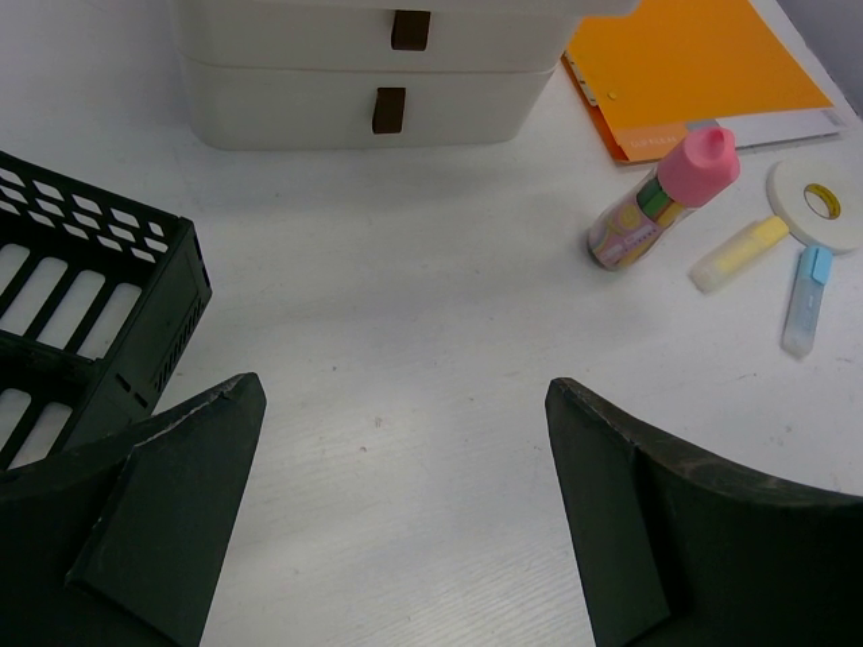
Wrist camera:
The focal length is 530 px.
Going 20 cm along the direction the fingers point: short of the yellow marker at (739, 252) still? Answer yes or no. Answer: yes
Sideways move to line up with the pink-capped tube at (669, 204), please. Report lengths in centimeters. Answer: 17.1 cm right
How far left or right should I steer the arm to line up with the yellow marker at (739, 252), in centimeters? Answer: 28.1 cm right
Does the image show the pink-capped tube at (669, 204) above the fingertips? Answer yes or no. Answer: yes
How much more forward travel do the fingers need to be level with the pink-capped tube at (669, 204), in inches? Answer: approximately 8.3 in
